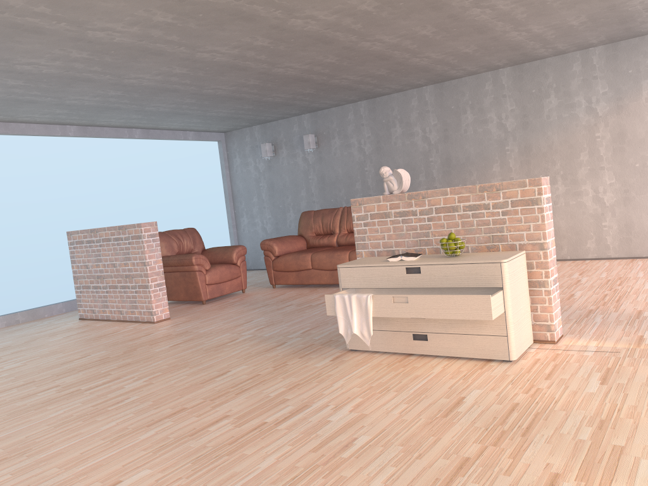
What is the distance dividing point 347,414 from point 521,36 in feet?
14.6

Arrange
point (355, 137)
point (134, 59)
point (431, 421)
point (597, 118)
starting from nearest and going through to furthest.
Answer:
point (431, 421)
point (134, 59)
point (597, 118)
point (355, 137)

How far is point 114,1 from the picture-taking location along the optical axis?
3560mm

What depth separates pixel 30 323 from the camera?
6.86 meters

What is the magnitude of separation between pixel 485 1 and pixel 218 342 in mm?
3470

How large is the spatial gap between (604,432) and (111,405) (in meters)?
2.64

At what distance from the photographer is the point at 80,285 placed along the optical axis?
6.57m

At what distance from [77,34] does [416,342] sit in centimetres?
325

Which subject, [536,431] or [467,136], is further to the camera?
[467,136]

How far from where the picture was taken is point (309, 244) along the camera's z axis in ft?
25.4

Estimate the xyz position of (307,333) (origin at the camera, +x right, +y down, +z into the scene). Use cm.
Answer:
(-14, 75, 464)

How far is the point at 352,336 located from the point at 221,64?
3003 millimetres

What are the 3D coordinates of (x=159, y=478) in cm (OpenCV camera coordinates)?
(-68, 98, 233)

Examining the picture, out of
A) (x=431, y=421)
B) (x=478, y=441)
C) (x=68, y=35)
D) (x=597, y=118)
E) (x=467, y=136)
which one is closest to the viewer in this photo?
(x=478, y=441)

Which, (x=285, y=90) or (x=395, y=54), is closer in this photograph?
(x=395, y=54)

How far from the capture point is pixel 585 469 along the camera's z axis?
6.60ft

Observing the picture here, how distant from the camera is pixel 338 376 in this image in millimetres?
3396

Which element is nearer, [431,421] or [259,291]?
[431,421]

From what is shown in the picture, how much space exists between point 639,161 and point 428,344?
4314 mm

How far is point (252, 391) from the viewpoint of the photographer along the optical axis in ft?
10.9

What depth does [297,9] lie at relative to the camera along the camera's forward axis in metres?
4.09

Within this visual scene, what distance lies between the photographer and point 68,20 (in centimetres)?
379

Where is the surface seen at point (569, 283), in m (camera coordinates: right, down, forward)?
(2.40, 0.39, 5.48)
